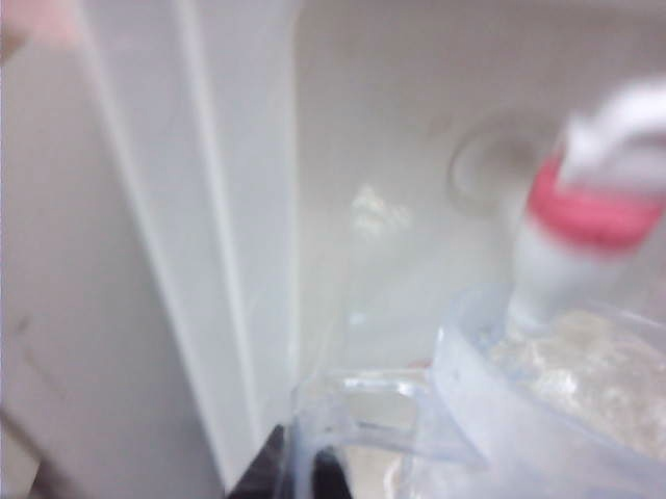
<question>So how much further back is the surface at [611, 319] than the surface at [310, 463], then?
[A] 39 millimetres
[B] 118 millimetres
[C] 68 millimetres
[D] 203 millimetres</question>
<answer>C</answer>
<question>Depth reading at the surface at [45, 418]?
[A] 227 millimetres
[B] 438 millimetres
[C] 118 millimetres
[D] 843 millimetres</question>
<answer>A</answer>
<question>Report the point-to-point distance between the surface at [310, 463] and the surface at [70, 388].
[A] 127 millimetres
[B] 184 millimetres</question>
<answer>B</answer>
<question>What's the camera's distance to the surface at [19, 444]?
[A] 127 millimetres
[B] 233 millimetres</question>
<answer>B</answer>
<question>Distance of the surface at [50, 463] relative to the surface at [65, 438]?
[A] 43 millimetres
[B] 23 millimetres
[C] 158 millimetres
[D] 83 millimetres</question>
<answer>B</answer>
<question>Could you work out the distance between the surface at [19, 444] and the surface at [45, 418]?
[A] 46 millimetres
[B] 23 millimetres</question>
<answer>B</answer>
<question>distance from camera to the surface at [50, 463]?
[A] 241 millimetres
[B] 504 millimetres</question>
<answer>A</answer>
